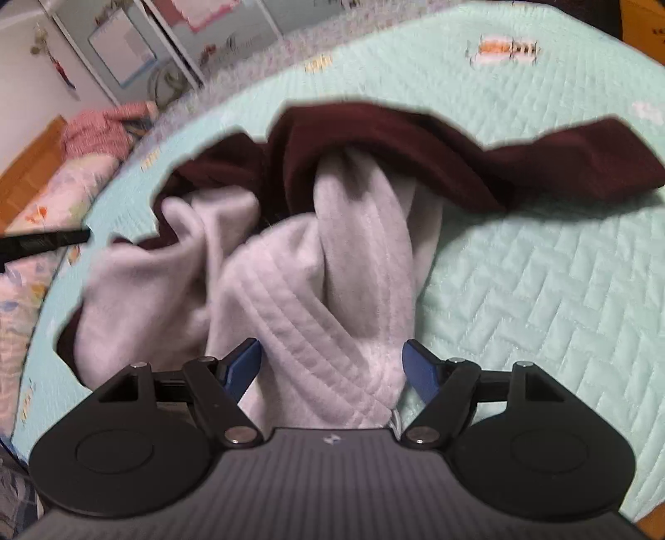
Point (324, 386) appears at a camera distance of 13.3 cm.
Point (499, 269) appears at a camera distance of 18.1 cm.
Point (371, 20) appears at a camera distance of 78.9 cm.
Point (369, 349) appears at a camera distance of 14.8 cm.
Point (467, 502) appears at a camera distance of 3.8 cm.
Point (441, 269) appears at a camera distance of 19.9 cm.
